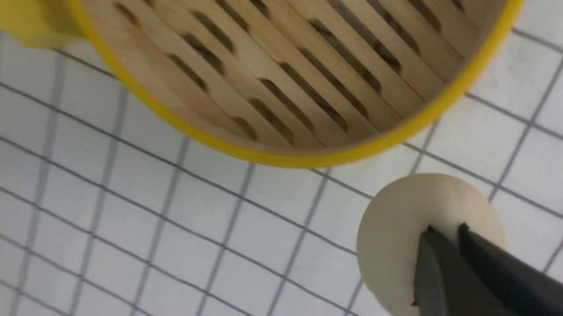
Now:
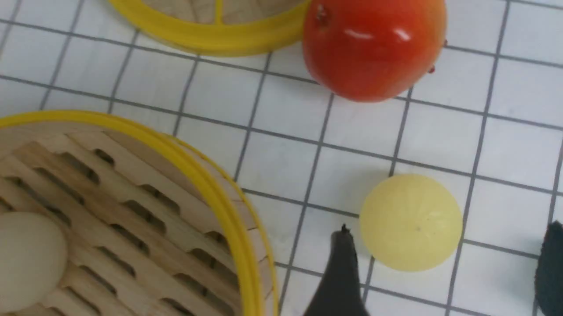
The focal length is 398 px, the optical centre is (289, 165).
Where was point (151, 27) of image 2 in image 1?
out of view
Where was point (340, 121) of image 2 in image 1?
out of view
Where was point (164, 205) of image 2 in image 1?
out of view
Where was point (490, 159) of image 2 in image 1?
out of view
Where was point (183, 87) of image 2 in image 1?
out of view
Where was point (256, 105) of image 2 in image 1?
out of view
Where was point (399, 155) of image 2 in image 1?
out of view
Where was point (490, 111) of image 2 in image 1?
out of view
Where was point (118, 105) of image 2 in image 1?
out of view
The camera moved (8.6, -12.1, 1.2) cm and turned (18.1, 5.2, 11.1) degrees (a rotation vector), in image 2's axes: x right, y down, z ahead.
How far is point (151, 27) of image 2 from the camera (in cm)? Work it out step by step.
Match in image 1: out of view, so can't triangulate
Depth by eye: about 27.1 cm
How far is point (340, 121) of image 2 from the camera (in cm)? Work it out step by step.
Match in image 1: out of view, so can't triangulate
Depth by eye: about 26.3 cm
